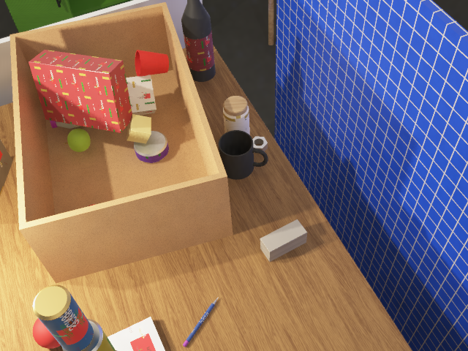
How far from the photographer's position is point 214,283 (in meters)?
1.159

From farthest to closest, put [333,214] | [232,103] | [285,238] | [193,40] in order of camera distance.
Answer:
[333,214] → [193,40] → [232,103] → [285,238]

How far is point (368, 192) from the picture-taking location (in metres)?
1.536

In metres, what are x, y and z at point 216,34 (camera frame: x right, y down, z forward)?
(-0.092, -0.724, 2.777)

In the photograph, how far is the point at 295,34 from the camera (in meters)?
1.621

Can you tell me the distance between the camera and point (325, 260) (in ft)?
3.870

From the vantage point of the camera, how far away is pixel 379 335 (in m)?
1.074

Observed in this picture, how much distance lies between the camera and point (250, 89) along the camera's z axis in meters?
2.517

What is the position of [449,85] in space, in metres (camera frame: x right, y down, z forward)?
(0.410, -0.172, 1.035)

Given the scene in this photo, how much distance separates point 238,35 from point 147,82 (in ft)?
4.821

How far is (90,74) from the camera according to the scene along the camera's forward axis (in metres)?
1.220

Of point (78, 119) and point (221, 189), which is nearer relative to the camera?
point (221, 189)

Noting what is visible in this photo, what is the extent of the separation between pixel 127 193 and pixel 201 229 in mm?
243

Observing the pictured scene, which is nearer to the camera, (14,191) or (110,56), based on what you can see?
(14,191)

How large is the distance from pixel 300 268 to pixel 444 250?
0.359 metres

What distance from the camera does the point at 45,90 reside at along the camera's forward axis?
1295 millimetres

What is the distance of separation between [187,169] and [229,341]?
45.1cm

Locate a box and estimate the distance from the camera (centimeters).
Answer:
[82, 90], 125.7 centimeters

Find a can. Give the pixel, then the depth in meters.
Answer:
(152, 148), 1.349 meters
